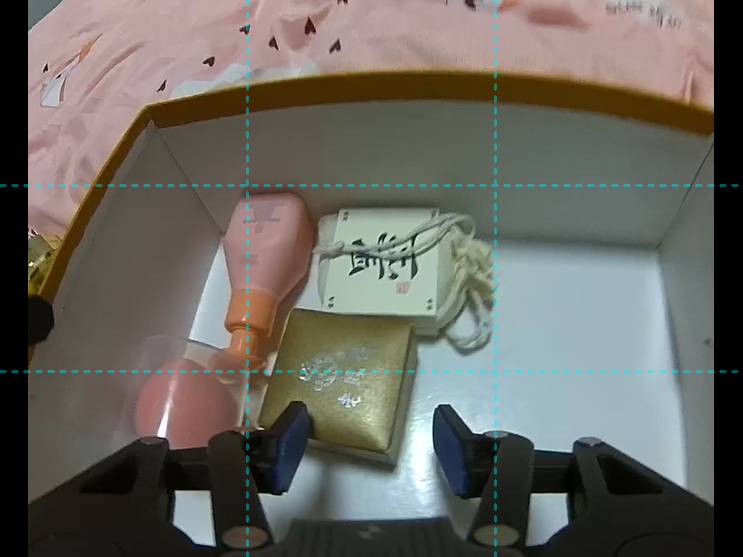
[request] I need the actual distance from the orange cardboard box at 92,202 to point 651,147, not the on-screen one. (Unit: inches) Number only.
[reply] 10.5
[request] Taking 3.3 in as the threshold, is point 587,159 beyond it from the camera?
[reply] Yes
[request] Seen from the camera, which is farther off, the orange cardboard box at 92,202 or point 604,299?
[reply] point 604,299
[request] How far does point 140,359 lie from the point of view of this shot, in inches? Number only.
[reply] 7.8
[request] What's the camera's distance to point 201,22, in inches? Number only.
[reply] 15.8
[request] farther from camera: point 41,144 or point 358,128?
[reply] point 41,144
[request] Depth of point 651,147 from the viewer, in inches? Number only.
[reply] 6.8
